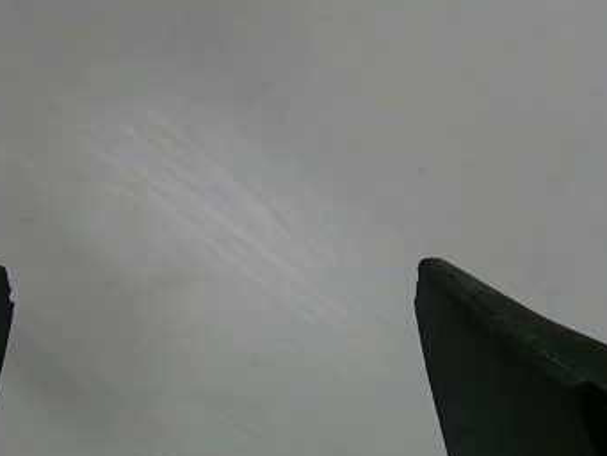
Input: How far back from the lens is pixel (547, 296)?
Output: roughly 370 mm
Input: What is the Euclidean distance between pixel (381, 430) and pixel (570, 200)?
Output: roughly 154 mm
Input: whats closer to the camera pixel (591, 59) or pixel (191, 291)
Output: pixel (191, 291)
